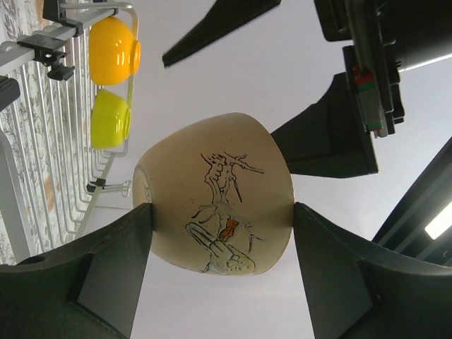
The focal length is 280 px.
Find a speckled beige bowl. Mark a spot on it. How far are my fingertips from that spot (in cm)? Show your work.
Where the fingertips would meet: pixel (223, 208), depth ≈ 14.9 cm
Speckled beige bowl: pixel (219, 201), depth ≈ 14.1 cm
Ahead = object depth - fingertip depth = 14.1 - 14.9 = -0.8 cm
Right of the fingertips ≈ -0.2 cm
Down from the fingertips ≈ -0.4 cm
Straight-line distance = √(ahead² + right² + down²) = √((-0.8)² + (-0.2)² + (-0.4)²) = 0.9 cm
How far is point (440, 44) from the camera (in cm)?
13.1
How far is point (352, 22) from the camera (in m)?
0.119
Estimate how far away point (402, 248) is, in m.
1.942
